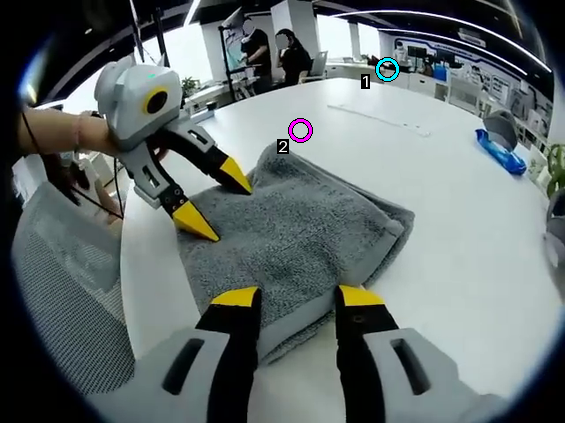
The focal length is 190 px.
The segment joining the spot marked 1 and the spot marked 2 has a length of 263 cm.
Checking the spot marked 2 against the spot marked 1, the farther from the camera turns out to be the spot marked 1.
